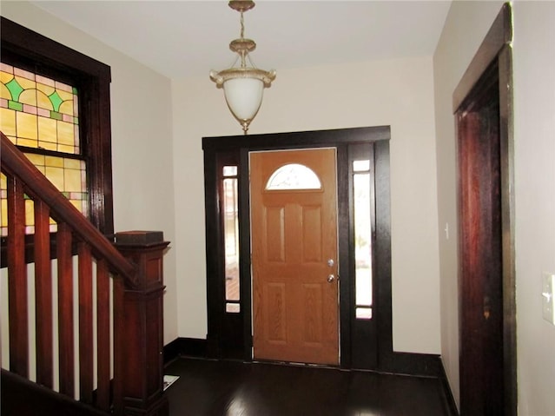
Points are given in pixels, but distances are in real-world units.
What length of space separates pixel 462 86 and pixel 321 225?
1721mm

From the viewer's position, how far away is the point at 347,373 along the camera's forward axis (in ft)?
10.9

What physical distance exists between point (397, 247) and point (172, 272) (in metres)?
2.14

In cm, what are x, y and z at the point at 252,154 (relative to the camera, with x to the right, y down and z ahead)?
(-24, -51, 361)

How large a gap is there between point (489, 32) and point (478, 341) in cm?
162

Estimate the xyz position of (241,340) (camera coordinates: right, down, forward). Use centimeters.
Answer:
(-34, 126, 363)

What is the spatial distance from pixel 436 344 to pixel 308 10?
9.20ft

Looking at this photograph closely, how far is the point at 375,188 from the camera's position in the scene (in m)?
3.31

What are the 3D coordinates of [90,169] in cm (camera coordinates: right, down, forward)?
(-140, -29, 286)

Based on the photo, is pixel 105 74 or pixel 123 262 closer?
pixel 123 262

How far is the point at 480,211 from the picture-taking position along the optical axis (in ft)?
6.99

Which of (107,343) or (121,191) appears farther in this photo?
(121,191)

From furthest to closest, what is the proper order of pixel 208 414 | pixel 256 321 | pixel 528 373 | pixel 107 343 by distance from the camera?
pixel 256 321 > pixel 208 414 > pixel 107 343 > pixel 528 373

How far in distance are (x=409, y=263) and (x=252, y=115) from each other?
189 cm

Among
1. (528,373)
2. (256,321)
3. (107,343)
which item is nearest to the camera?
(528,373)

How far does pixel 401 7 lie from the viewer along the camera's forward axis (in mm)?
2433

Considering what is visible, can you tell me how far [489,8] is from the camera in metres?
1.57

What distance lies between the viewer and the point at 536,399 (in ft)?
3.74

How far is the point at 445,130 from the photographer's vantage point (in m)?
2.72

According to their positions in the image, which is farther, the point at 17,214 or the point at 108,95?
the point at 108,95

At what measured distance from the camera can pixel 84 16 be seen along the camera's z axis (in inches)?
99.4

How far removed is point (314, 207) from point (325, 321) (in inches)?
41.0

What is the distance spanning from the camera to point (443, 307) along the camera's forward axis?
120 inches
